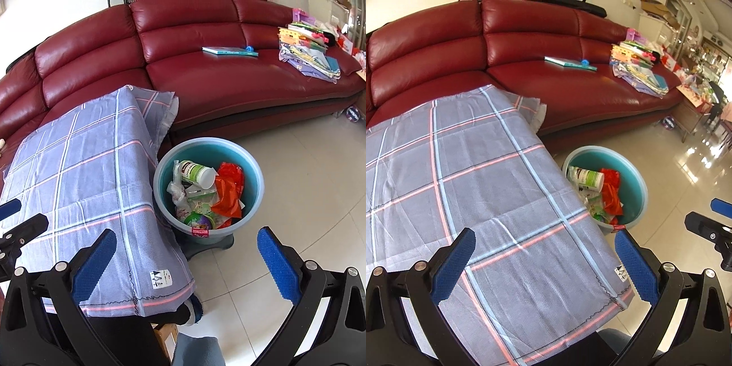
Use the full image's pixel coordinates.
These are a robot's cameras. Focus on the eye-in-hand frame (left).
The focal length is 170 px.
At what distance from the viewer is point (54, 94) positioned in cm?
76.6

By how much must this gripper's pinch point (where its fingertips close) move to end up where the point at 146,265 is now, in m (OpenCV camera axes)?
(-0.057, 0.085, 0.100)

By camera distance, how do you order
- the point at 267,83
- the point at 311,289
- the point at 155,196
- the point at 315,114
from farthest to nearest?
the point at 315,114, the point at 267,83, the point at 155,196, the point at 311,289

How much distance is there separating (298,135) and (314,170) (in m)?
0.288

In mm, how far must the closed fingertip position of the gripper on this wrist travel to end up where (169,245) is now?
242

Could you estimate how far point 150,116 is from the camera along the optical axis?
1.816 feet

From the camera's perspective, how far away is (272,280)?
1.837ft

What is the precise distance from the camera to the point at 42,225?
12.0 centimetres

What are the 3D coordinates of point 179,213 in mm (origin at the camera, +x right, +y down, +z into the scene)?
(-8, 68, 389)

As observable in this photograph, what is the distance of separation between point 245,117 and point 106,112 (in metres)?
0.572

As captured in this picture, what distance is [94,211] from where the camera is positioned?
0.941 ft

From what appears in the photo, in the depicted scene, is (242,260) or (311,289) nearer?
(311,289)

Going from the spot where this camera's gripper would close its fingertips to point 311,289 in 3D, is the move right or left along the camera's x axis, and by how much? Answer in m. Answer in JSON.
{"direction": "right", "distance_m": 0.048}

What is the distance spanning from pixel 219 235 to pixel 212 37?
116.1 cm

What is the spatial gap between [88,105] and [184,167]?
0.490 m

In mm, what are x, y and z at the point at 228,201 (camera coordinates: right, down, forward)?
(106, 43, 395)

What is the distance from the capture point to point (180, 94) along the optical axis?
0.581 meters

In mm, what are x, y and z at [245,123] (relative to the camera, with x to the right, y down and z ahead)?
(286, -275, 730)

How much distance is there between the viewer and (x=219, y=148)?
0.411 meters

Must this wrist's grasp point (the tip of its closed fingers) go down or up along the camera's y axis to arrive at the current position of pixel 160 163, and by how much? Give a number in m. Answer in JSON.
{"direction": "up", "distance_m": 0.078}

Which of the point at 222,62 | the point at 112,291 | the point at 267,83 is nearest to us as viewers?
the point at 112,291

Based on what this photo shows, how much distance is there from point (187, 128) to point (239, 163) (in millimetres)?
334

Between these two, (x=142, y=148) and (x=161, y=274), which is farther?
(x=142, y=148)

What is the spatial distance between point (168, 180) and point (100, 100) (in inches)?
16.81

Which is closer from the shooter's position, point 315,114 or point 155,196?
point 155,196

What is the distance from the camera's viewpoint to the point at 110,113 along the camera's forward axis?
0.451 m

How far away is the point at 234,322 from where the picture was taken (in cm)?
49.6
